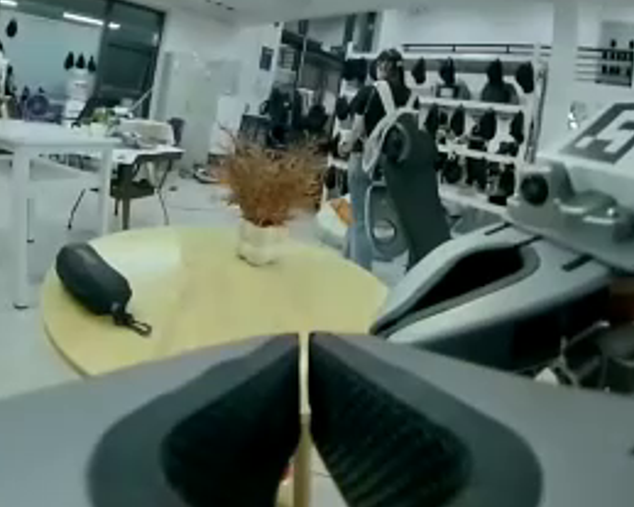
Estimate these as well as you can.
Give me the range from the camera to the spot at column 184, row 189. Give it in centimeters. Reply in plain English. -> 416 cm, roughly.
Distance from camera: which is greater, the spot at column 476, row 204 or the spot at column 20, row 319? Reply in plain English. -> The spot at column 476, row 204, by depth.
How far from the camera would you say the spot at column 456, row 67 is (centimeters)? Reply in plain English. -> It's roughly 288 cm from the lens.
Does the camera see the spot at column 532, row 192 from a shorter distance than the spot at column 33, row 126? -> Yep
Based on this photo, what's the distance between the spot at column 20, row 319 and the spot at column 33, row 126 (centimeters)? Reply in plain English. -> That's roughly 104 cm.
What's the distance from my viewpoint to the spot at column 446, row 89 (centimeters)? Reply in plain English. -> 305 cm from the camera.
